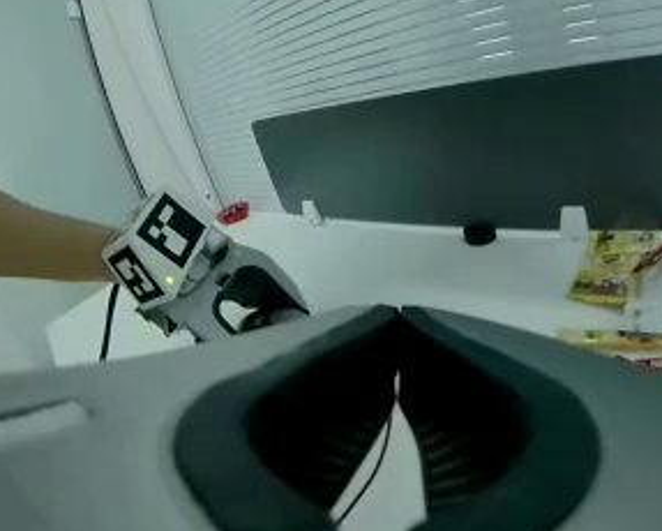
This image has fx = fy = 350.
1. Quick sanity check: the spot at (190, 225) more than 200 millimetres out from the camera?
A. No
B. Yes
B
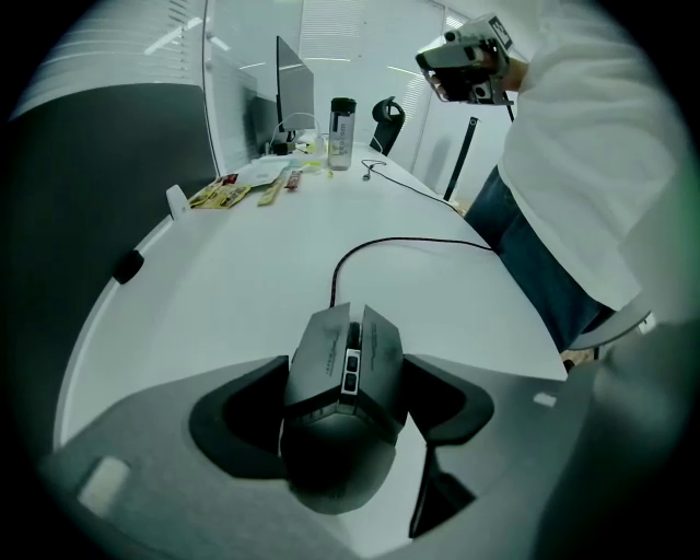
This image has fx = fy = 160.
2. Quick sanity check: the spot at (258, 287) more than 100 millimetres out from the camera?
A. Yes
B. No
A
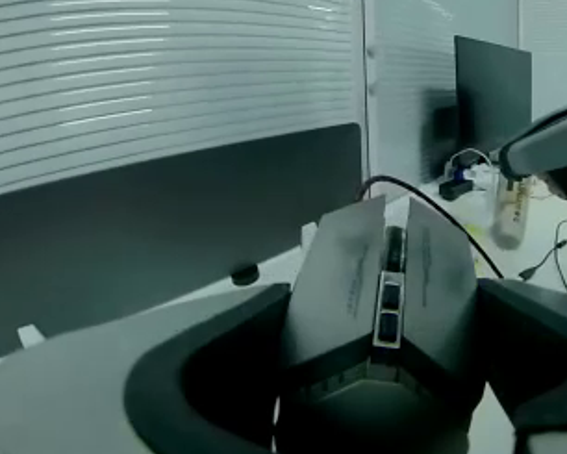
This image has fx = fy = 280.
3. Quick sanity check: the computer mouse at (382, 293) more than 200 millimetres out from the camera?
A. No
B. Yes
A
